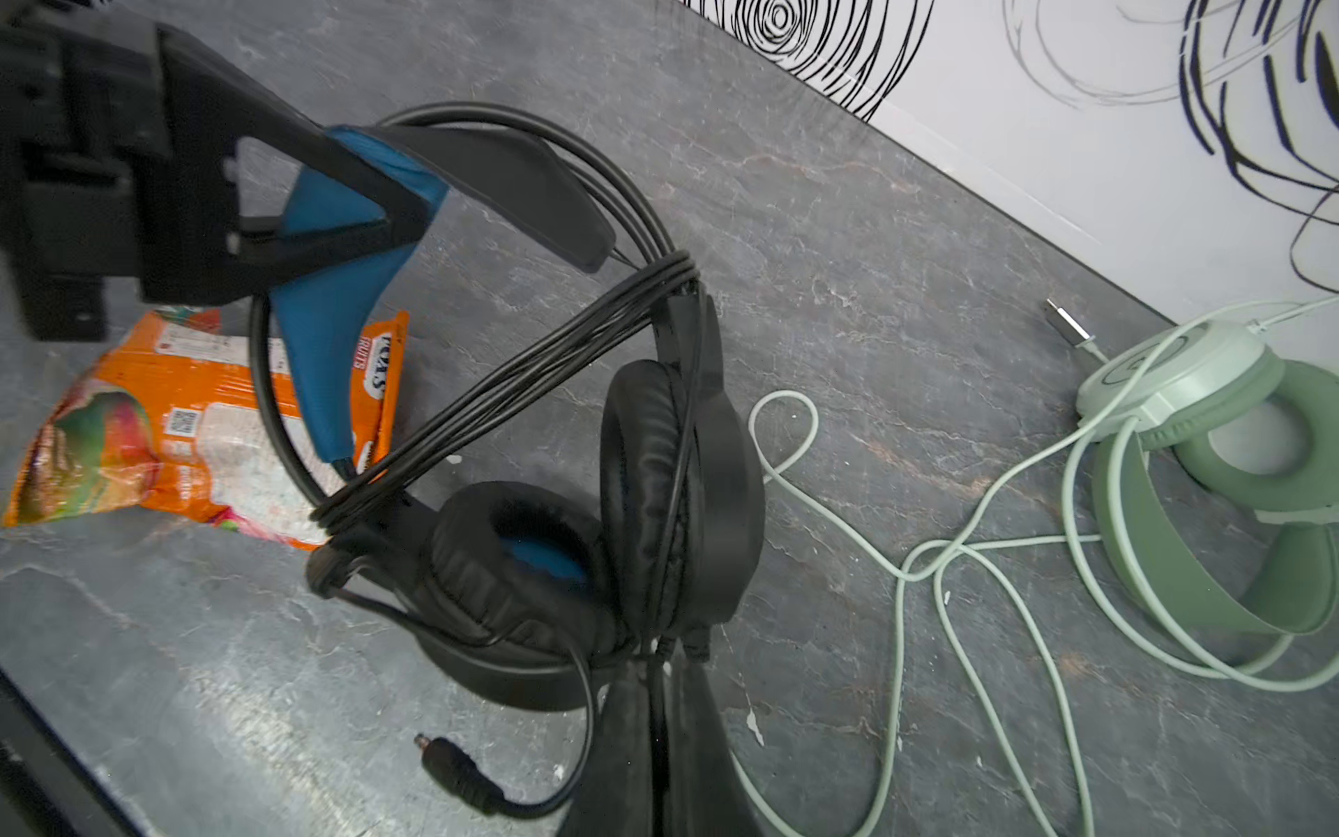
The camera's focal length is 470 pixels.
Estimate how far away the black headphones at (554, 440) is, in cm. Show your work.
True size ≈ 15.8 cm
Edges: (315, 508), (724, 392)
Apparent size = √((724 - 315)² + (508 - 392)²) = 425 px
Depth = focal length × true size / apparent size = 470 × 15.8 / 425 = 17.5 cm
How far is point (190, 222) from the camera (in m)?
0.14
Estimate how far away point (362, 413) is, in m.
0.25
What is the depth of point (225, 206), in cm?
14.2
